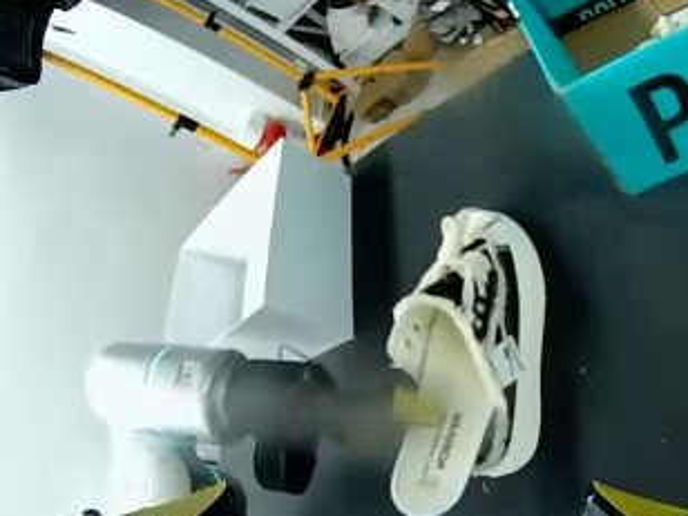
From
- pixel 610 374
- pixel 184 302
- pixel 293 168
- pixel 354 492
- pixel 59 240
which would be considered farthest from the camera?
pixel 59 240

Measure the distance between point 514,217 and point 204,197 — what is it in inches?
73.82

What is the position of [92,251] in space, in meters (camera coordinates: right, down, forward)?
(-1.005, -0.061, 1.700)

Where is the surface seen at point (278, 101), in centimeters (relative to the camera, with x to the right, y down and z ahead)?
(-35.2, -80.6, 233.0)

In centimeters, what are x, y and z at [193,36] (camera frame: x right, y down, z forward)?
(-75.7, -109.0, 205.2)

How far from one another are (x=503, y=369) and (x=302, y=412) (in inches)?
6.70

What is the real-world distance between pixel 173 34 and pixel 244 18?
0.379 meters

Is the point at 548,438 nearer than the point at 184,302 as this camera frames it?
Yes

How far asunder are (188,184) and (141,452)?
1848mm

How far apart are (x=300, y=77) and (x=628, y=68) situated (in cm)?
216.1

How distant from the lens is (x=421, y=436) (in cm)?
36.0

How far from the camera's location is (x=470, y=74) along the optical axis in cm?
176.9

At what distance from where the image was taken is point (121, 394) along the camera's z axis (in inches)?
17.48

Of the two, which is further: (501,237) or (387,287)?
(387,287)

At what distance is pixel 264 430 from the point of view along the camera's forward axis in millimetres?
387

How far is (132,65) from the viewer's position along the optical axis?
2.038 m

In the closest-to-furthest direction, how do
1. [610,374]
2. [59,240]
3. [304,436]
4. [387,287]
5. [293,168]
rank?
[610,374] < [304,436] < [387,287] < [293,168] < [59,240]

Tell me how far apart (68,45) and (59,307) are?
4.252 ft

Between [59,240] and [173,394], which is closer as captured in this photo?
[173,394]

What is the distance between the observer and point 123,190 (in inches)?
74.19

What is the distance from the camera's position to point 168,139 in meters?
2.125

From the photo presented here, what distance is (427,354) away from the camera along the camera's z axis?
0.386 m

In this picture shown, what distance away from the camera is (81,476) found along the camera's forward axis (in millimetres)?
1332
